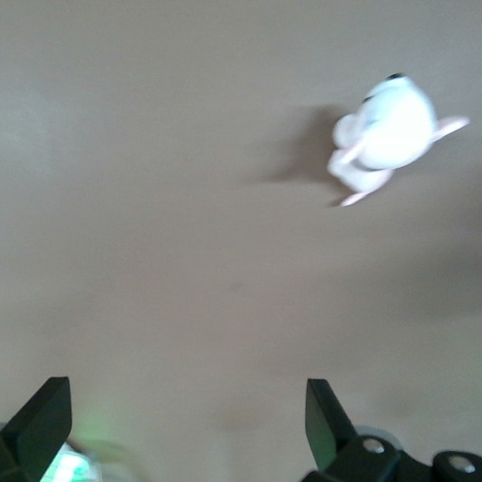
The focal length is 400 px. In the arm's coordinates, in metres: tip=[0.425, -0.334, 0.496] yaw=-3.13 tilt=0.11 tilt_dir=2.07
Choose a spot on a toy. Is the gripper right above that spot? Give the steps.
Toy: pixel (393, 126)
Spot straight below the gripper: (191, 233)
Offset right in the picture ~ 0.246 m
Offset up in the picture ~ 0.148 m
Picture right, in the arm's axes = (cos(yaw), sin(yaw)) = (cos(-3.13), sin(-3.13)) = (-1.000, -0.012)
Picture up, in the arm's axes = (-sin(yaw), cos(yaw)) = (0.012, -1.000)
Move = offset right * picture right + offset up * picture up = 0.246 * (-1.000, -0.012) + 0.148 * (0.012, -1.000) = (-0.244, -0.151) m
Target = tip + move = (0.425, -0.334) + (-0.244, -0.151) = (0.181, -0.485) m
Distance to move = sqrt((-0.244)**2 + (-0.151)**2) = 0.287 m
Lined up (within 0.02 m)? 0.287 >= 0.02, so no
